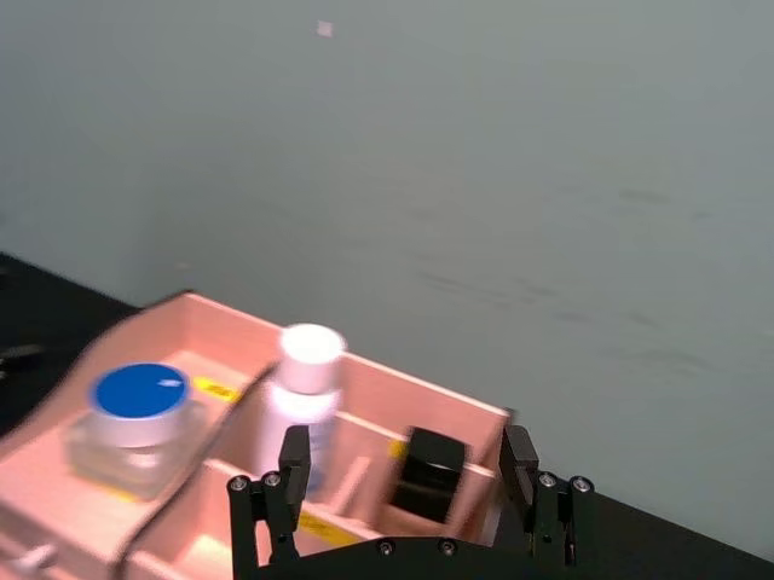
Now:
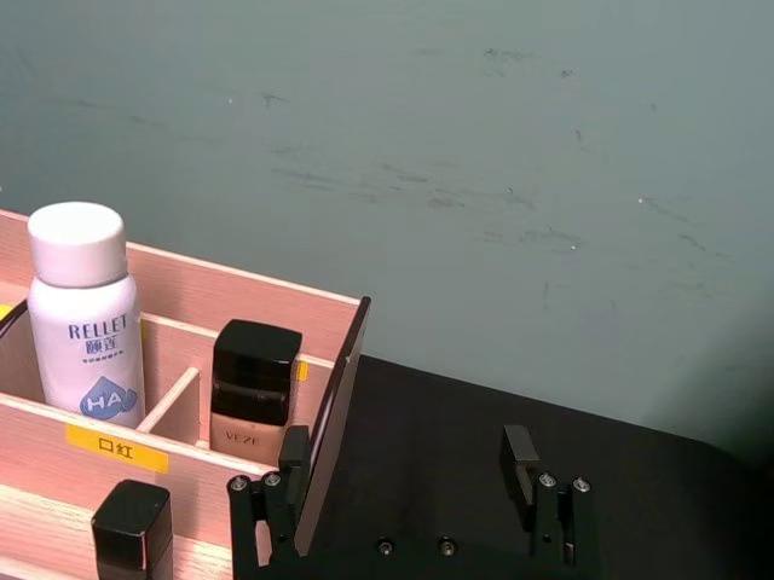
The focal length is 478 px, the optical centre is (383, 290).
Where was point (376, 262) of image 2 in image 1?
[502, 362]
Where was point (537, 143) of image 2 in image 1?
[669, 271]
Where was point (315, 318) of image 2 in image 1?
[464, 423]
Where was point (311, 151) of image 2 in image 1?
[454, 262]
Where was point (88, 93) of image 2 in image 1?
[273, 202]
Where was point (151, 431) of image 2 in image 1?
[339, 514]
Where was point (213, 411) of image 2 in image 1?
[390, 503]
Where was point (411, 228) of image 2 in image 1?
[539, 336]
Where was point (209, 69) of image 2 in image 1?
[375, 190]
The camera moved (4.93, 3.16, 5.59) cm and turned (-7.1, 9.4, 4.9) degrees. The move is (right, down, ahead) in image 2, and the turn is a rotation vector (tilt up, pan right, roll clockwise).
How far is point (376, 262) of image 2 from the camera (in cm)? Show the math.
Same point in image 1: (502, 362)
Lens distortion: small
Without the rotation = (502, 362) rotated by (7.1, -9.4, -4.9) degrees = (424, 294)
Parallax in x = 424 - 376 = 48 px
Pixels from centre = 424 - 383 = 41 px
Depth = (focal length × move right - pixels from centre × move ahead) / parallax = (478 × 4.93 - 41 × 5.59) / 48 = (2356.54 - 229.19) / 48 = 2127.35 / 48 = 44.3 cm
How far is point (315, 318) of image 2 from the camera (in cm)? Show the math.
Same point in image 1: (464, 423)
Lens distortion: small
Without the rotation = (464, 423) rotated by (7.1, -9.4, -4.9) degrees = (392, 356)
Parallax in x = 392 - 315 = 77 px
Pixels from centre = 392 - 383 = 9 px
Depth = (focal length × move right - pixels from centre × move ahead) / parallax = (478 × 4.93 - 9 × 5.59) / 77 = (2356.54 - 50.31) / 77 = 2306.23 / 77 = 30.0 cm
